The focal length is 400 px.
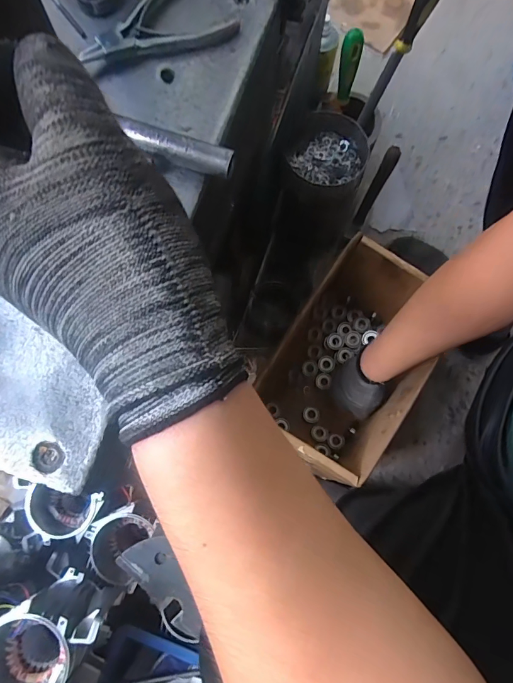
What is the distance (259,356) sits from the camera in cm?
73.8

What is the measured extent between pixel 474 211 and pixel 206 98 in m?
0.686

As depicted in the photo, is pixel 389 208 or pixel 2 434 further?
pixel 389 208

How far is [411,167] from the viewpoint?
2.857 ft

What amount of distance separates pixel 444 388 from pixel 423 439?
0.108 metres

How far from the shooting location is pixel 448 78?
0.945 meters

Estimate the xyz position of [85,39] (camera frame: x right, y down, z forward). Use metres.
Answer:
(-0.147, -0.253, 0.369)

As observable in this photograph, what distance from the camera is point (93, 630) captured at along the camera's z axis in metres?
0.386

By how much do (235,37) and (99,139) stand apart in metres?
0.314

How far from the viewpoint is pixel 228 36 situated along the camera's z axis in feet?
1.214

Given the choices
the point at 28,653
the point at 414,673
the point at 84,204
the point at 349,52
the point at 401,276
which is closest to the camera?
the point at 84,204

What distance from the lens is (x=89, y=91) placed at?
13.9cm

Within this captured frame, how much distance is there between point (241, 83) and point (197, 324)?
308 mm

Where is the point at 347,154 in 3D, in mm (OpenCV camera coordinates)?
(139, -281, 656)

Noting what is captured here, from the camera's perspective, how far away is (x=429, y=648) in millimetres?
155

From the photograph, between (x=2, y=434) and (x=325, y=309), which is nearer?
(x=2, y=434)

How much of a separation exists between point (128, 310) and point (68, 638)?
440mm

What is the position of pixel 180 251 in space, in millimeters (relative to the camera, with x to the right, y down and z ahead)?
(-25, -28, 131)

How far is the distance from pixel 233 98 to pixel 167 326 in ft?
0.985

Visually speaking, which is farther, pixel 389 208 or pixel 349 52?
pixel 389 208

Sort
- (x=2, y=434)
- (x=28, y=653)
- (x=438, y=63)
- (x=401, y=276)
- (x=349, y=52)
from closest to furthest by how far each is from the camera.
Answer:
(x=2, y=434), (x=28, y=653), (x=401, y=276), (x=349, y=52), (x=438, y=63)

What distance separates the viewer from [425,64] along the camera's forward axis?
0.937 meters

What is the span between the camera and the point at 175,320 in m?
0.128
